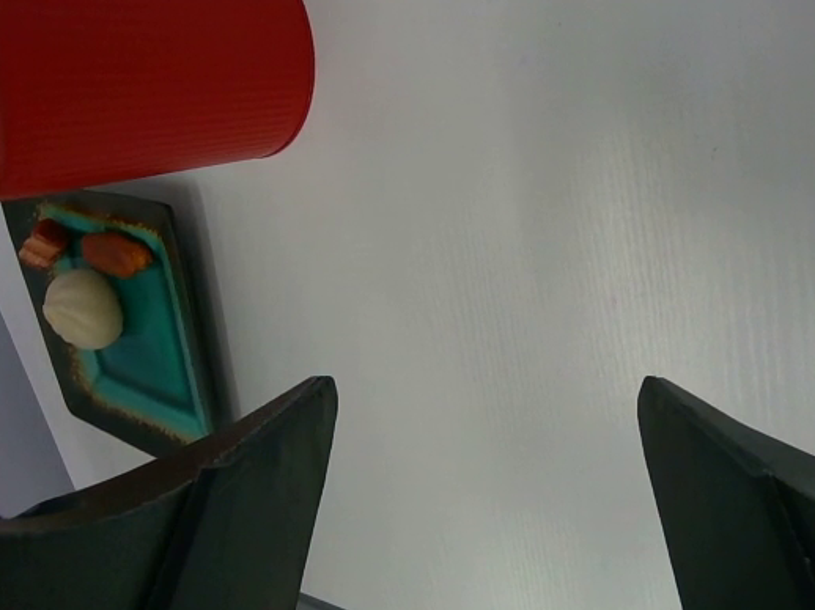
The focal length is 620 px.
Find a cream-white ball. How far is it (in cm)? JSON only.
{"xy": [82, 308], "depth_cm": 42.2}
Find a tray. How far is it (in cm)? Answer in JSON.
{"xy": [145, 387], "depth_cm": 46.0}
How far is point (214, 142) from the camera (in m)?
0.270
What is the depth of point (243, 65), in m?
0.256
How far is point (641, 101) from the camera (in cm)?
21.5
